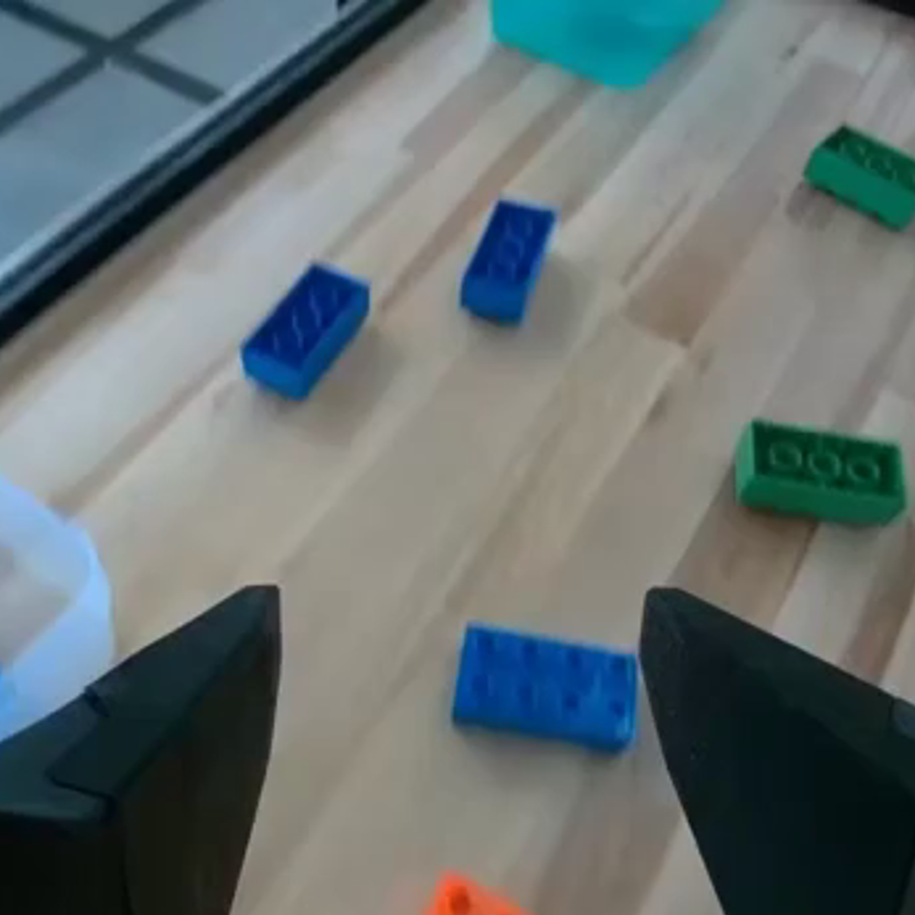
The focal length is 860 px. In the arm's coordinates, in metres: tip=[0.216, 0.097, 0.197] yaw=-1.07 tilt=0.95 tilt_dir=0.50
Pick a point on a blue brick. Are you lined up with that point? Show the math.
Blue brick: at (544, 689)
Going straight down, the gripper lands at: (429, 892)
Offset right in the picture ≈ 0.042 m
Offset up in the picture ≈ 0.067 m
Picture right, in the arm's axes = (cos(yaw), sin(yaw)) = (cos(-1.07), sin(-1.07)) = (0.480, -0.877)
Picture up, in the arm's axes = (-sin(yaw), cos(yaw)) = (0.877, 0.480)
Move = offset right × picture right + offset up × picture up = 0.042 × (0.480, -0.877) + 0.067 × (0.877, 0.480) = (0.079, -0.005) m
Target = tip + move = (0.216, 0.097) + (0.079, -0.005) = (0.295, 0.092) m
Length of the move = √(0.079² + (-0.005)²) = 0.079 m
Lined up (within 0.02 m)? 0.079 ≥ 0.02, so no
